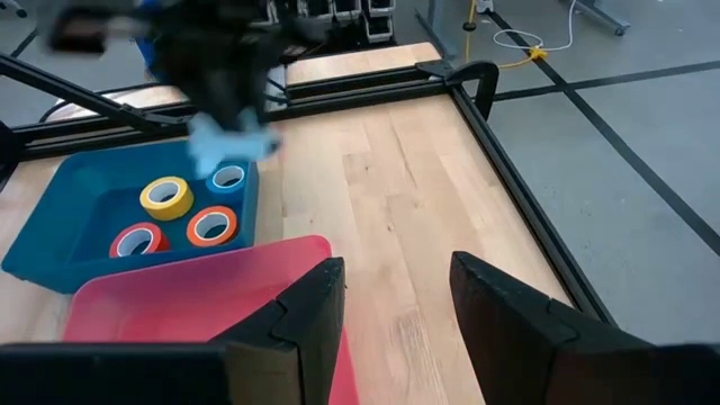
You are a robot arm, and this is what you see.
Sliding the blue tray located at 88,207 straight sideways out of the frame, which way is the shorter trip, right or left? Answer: left
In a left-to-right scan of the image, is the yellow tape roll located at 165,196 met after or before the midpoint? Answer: before
